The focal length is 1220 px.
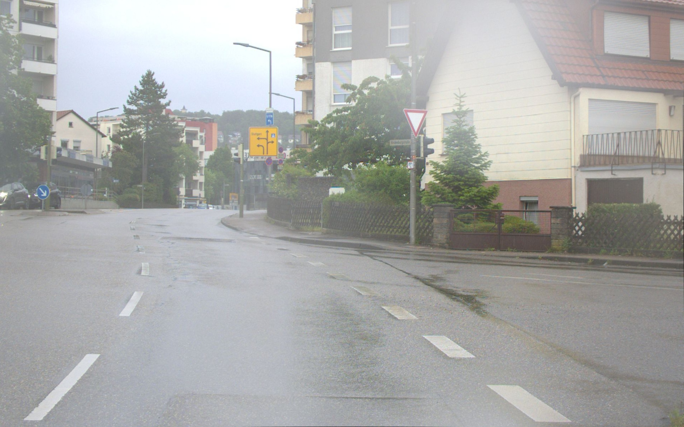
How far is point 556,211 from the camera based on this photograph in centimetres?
2920

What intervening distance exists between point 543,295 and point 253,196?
34.3m

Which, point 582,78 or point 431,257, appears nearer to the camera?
point 431,257

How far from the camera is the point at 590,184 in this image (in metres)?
32.6

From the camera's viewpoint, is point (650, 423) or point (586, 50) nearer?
point (650, 423)

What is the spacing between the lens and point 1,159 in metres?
74.8

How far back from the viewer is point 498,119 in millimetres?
35973

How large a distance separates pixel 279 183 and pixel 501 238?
24483 millimetres

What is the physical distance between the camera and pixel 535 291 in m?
18.0

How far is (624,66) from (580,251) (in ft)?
23.6

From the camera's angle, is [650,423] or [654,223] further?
[654,223]

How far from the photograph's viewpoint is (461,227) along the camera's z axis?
31092mm

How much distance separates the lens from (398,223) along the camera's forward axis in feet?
108

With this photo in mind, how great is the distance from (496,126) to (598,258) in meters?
10.3

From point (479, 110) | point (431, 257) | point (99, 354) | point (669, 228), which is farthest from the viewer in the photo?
point (479, 110)

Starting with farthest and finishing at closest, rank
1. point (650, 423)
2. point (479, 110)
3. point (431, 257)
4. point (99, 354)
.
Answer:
1. point (479, 110)
2. point (431, 257)
3. point (99, 354)
4. point (650, 423)

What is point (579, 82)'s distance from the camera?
106 feet

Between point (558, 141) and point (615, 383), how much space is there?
24.0 meters

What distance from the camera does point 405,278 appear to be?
20.4 m

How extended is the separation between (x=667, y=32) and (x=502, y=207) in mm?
7591

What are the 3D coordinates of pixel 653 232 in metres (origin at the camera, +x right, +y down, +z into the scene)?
(7.54, 0.55, 29.28)

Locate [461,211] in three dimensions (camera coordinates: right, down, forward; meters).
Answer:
(3.09, 0.06, 30.98)

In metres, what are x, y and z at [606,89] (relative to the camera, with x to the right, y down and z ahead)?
(7.17, -3.19, 32.79)
